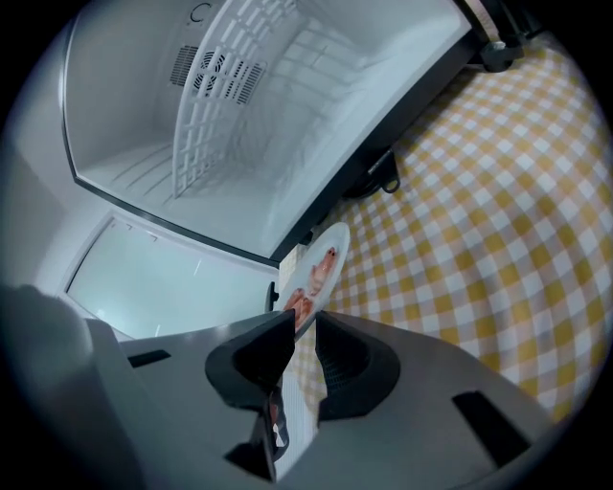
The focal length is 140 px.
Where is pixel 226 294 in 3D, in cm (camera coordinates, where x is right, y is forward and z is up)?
(-72.8, 117.4, -47.6)

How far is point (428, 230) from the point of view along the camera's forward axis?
8.5 cm

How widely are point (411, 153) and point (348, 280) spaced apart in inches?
5.61

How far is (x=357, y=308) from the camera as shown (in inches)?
4.80

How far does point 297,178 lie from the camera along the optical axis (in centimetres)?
21.3

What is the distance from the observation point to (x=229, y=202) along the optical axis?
23.0cm

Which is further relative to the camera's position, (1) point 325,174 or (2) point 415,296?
(1) point 325,174

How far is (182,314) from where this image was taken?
881 millimetres

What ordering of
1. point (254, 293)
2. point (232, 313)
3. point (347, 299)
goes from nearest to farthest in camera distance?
point (347, 299) < point (232, 313) < point (254, 293)

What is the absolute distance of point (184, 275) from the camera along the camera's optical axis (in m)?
1.042

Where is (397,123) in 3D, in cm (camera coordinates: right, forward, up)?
(7.4, 8.6, 9.6)

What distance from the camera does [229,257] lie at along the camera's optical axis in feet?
4.504

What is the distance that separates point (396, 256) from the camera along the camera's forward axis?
0.104m

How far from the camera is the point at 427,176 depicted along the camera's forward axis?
0.091 meters

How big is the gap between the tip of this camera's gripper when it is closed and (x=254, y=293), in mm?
1386

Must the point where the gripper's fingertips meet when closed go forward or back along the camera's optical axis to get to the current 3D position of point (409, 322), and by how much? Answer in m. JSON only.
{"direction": "back", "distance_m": 0.029}

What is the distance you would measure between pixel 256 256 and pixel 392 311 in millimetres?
195

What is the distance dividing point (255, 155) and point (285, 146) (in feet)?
0.237

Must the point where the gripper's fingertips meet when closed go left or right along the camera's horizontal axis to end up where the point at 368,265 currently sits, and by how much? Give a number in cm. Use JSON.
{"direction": "right", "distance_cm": 6.4}

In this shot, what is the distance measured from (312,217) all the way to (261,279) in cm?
141.7

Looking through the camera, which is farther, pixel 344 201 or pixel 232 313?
pixel 232 313

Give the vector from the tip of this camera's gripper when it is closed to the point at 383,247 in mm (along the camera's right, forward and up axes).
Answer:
(74, 11, 48)

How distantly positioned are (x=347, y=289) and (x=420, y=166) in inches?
5.35

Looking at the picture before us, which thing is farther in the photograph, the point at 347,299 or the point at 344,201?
the point at 344,201

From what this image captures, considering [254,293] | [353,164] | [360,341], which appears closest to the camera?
[360,341]

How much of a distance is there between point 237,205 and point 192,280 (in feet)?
4.184

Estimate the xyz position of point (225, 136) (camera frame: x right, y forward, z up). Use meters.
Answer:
(-0.164, 0.232, 0.215)
